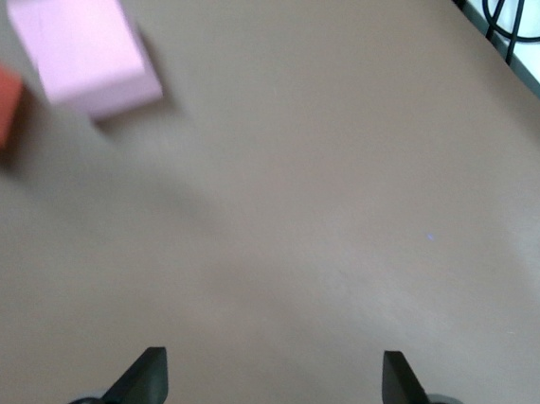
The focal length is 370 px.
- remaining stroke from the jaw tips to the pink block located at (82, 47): 8.4 centimeters.
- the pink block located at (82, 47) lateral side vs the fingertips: Left.
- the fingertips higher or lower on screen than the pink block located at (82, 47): Lower.
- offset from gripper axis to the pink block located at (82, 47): Left by 12.8 centimeters, up by 17.3 centimeters.
